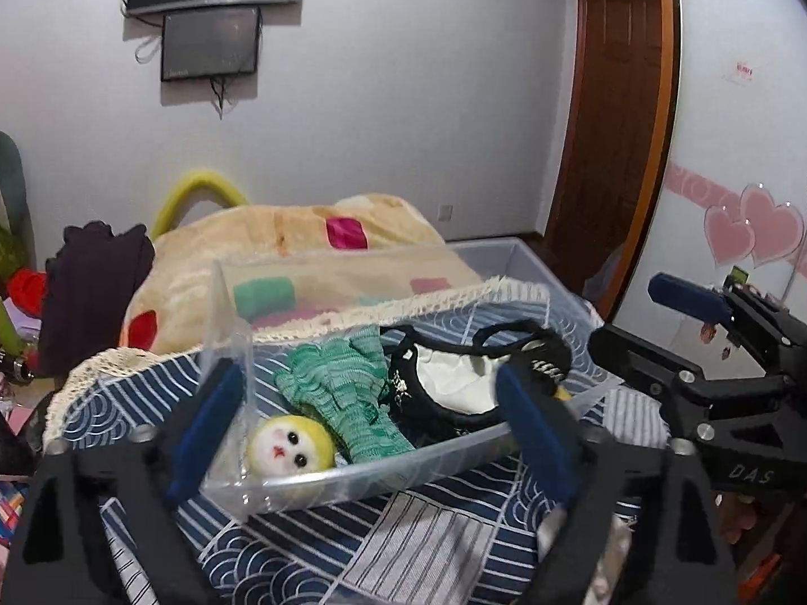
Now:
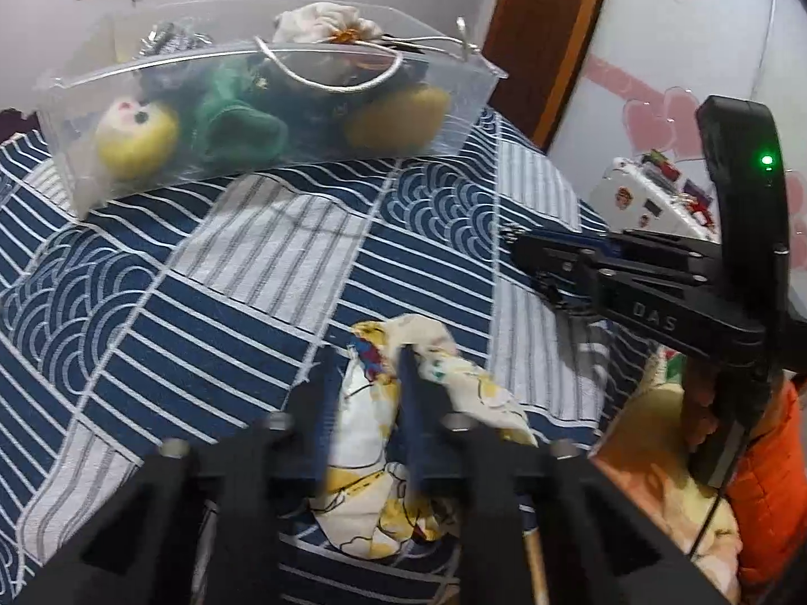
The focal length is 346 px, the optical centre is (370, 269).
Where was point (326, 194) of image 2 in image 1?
[464, 510]
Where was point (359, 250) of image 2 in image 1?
[488, 557]
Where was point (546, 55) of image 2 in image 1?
[624, 159]
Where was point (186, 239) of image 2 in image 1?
[353, 558]
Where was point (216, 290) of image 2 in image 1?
[381, 596]
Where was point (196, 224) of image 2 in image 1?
[360, 543]
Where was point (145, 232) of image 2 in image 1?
[314, 549]
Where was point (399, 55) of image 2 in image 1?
hidden
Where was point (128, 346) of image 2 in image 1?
out of view
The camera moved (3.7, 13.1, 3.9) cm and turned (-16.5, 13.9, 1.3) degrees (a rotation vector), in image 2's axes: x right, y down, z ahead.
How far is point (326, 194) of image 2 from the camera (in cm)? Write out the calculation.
In image 1: (464, 510)
Lens distortion: too large to triangulate
Estimated depth ≈ 17.8 cm
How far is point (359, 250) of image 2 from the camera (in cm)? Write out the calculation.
In image 1: (488, 557)
Lens distortion: too large to triangulate
Estimated depth ≈ 16.2 cm
